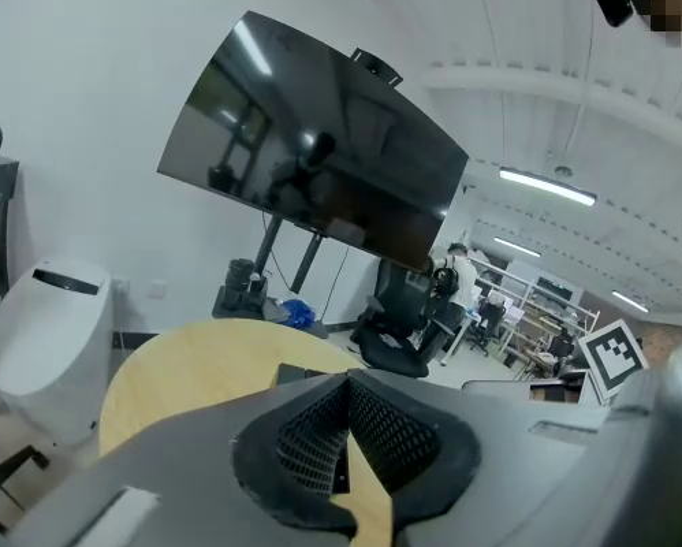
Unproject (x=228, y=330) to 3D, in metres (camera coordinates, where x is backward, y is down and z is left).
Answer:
(-0.435, 0.134, 0.257)

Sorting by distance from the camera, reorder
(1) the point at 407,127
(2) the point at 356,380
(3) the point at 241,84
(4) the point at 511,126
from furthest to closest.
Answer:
1. (4) the point at 511,126
2. (1) the point at 407,127
3. (3) the point at 241,84
4. (2) the point at 356,380

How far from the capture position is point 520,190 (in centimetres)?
236.7

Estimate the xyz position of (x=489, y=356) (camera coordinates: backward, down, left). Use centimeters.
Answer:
(-324.1, 158.0, -275.6)

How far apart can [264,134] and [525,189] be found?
347.3 cm

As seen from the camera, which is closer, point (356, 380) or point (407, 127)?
point (356, 380)

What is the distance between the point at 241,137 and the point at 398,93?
0.63m

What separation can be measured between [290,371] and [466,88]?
2.16m

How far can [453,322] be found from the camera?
1.55 meters

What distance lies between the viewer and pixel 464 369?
2362 millimetres

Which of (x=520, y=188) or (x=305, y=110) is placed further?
(x=520, y=188)

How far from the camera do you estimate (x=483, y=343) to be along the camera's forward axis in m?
3.34

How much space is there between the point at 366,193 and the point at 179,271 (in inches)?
37.40

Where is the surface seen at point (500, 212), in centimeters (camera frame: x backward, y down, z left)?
(-324.7, -111.8, -305.7)

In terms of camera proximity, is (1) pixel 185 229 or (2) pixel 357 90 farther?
(1) pixel 185 229

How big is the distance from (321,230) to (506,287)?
468.8 cm

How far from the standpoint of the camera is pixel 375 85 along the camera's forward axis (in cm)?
60.1

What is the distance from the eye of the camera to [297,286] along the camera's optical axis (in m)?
0.93

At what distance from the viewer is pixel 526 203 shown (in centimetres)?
253.6

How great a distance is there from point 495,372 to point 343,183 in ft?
11.75

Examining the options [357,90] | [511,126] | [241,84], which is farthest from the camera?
[511,126]

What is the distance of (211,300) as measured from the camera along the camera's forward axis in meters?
1.04

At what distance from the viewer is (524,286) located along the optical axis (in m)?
3.54
